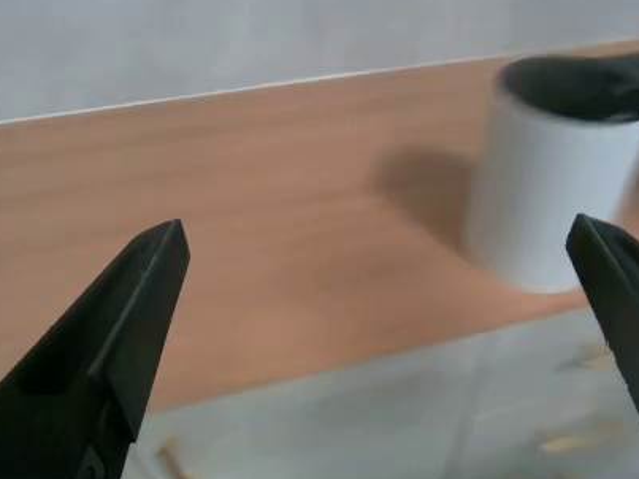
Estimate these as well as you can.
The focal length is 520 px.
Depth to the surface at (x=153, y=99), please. The depth is 0.871 m.
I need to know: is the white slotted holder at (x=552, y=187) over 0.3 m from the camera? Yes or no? Yes
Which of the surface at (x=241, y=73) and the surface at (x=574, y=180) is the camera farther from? Probably the surface at (x=241, y=73).
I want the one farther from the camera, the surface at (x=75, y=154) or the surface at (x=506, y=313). I'd go with the surface at (x=75, y=154).
